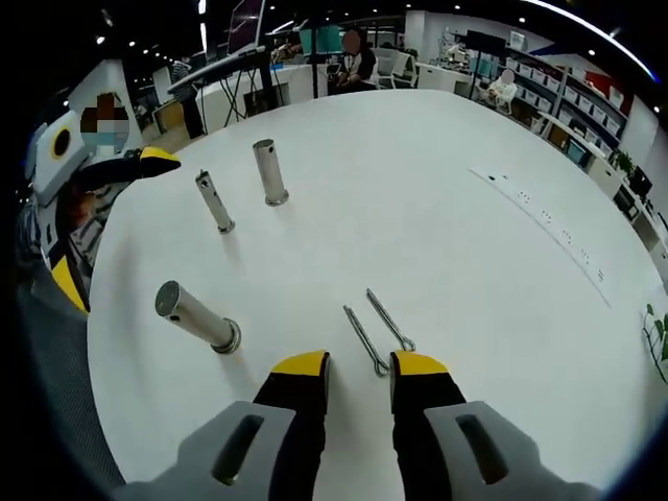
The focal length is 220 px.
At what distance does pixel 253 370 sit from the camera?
118mm

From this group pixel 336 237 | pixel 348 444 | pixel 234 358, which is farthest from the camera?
pixel 336 237

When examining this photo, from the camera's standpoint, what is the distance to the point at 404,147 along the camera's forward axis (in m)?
0.283

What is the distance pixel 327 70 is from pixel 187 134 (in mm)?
2672

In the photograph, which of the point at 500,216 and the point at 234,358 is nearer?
the point at 234,358

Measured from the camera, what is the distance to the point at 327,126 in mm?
334

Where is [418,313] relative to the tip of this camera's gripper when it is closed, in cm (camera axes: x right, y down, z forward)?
(4.4, -2.2, 1.6)

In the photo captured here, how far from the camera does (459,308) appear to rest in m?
0.142

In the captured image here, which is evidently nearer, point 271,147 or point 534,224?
point 271,147

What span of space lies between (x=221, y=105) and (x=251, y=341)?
1974mm

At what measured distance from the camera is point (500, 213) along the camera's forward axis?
204 mm

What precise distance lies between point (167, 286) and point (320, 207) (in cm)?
15.2

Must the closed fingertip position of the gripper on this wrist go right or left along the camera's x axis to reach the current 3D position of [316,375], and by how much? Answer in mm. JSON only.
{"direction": "left", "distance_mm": 17}

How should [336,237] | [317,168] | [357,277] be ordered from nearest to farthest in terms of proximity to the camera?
[357,277], [336,237], [317,168]

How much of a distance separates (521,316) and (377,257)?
132 mm

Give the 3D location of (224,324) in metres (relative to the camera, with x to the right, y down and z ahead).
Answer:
(-0.079, 0.044, 0.122)

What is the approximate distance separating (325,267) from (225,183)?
0.616 ft

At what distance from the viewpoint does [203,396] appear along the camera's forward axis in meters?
0.103

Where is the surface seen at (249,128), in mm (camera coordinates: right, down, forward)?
(-196, -253, 358)

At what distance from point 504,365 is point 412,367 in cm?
9.3

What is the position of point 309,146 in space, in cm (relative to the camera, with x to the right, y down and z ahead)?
(-5.5, -15.5, 28.6)

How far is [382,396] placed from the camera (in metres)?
0.110

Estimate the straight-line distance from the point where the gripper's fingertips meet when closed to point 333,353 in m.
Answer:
0.013

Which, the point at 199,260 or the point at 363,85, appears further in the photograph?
the point at 363,85

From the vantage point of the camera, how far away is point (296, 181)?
23.3 cm

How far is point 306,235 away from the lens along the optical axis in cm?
18.4

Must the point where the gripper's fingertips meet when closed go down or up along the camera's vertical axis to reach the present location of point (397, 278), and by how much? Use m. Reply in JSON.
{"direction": "up", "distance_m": 0.045}
